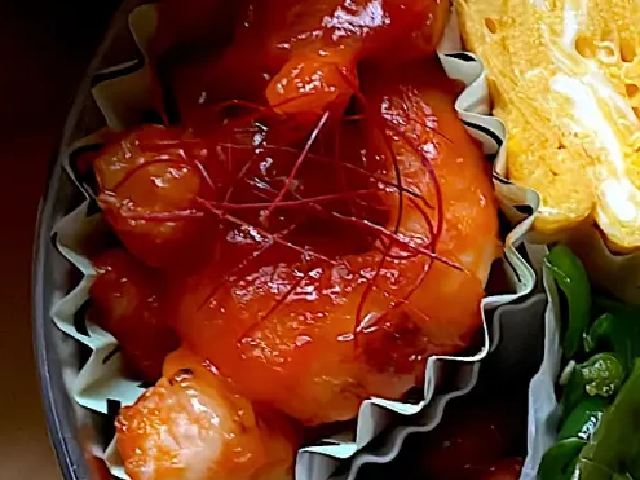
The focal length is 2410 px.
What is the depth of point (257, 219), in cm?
29.3
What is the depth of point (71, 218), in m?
0.293
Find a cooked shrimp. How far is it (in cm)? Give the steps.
Position in the image: (352, 259)
Edges: (243, 392), (462, 123)
Size in pixels = √((462 - 243)² + (392 - 123)²) = 347 px
True size ≈ 4.1 cm
Depth = focal length · true size / size in pixels = 2410 · 4.1 / 347 = 28.5 cm
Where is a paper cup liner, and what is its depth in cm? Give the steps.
Position in the image: (339, 443)
Edges: (66, 373), (533, 205)
Size in pixels = √((533 - 66)² + (373 - 205)²) = 496 px
True size ≈ 6.0 cm
Depth = focal length · true size / size in pixels = 2410 · 6.0 / 496 = 29.2 cm
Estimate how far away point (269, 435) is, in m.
0.286
